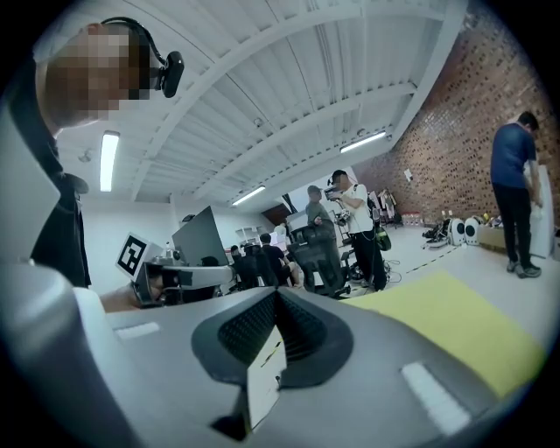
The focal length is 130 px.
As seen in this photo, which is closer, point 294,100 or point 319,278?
point 319,278

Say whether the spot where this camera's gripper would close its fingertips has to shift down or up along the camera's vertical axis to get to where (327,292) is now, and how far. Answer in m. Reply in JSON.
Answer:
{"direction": "down", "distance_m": 0.726}

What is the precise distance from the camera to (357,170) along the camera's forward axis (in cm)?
504.6

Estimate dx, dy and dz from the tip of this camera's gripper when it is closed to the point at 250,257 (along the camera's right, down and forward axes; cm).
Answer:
(-44.0, 53.3, 195.1)

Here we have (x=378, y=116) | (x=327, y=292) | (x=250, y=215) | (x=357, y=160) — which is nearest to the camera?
(x=327, y=292)

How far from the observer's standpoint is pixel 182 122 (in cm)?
129.4

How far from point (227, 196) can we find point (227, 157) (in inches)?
77.86

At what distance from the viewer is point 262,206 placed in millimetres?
4935

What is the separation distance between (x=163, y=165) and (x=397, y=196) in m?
6.536

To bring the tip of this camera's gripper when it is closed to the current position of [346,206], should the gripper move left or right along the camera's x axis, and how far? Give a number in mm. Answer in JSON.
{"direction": "right", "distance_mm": 855}

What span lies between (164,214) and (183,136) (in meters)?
2.002

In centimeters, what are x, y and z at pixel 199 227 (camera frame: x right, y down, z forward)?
(-101.2, 8.4, 153.4)

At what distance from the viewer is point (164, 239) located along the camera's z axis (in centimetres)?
240.1

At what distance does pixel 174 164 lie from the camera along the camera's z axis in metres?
1.967

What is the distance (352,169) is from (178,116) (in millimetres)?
6025

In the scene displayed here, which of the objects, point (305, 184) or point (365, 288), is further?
point (305, 184)

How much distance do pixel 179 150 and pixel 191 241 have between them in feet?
5.039

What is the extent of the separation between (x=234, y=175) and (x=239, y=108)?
6.266 ft

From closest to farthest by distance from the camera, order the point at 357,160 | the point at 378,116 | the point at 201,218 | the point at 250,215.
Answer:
the point at 201,218 → the point at 378,116 → the point at 357,160 → the point at 250,215

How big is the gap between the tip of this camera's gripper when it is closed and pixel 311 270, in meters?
1.463

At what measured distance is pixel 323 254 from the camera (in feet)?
4.360

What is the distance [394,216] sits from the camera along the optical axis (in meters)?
3.906

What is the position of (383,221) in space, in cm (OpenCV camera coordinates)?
(419.1, 1.8, 443.4)

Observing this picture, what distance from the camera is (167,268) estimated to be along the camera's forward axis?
154mm

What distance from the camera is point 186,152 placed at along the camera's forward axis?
6.106ft

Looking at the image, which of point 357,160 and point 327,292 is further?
point 357,160

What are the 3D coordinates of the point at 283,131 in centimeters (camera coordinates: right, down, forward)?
(8.5, -163.0, 212.3)
